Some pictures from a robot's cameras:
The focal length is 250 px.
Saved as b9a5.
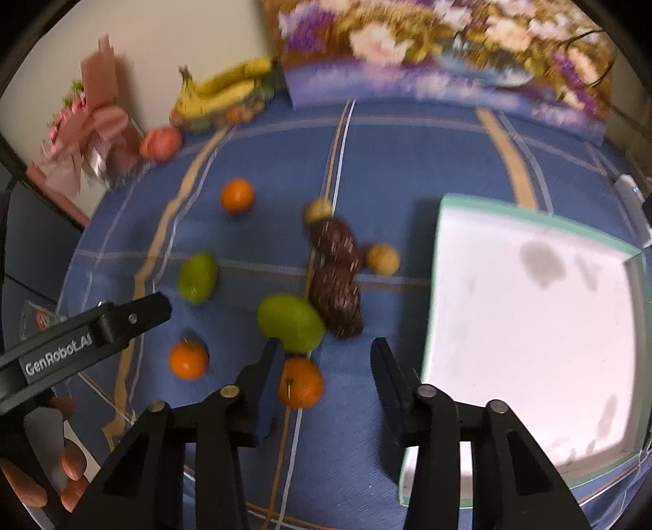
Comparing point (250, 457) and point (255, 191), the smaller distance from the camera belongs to point (250, 457).
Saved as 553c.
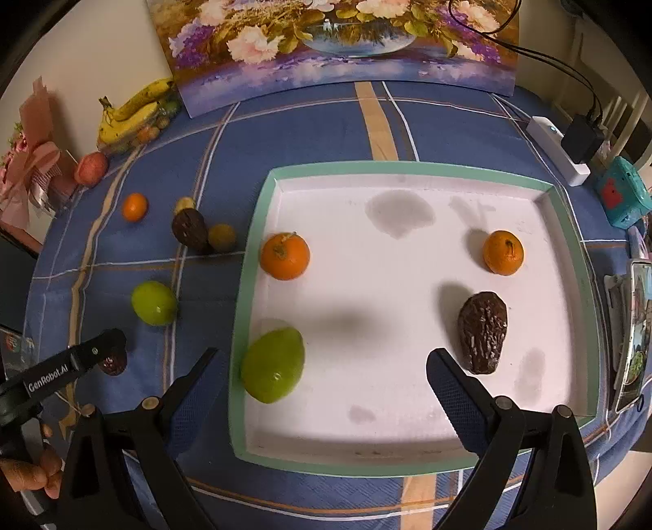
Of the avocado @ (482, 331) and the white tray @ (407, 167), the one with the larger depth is the white tray.
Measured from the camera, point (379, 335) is 6.7in away.
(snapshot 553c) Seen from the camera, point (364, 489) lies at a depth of 5.1in.
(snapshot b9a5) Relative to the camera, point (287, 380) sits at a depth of 6.1in.
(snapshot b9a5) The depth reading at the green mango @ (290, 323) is 6.5in.
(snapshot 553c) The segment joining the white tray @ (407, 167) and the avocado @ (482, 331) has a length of 5.7in.
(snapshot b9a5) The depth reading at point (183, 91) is 12.5in.
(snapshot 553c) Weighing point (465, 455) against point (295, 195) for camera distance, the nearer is point (465, 455).
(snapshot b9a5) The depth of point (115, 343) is 3.0in.
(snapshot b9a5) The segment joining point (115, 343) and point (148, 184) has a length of 16.8in.
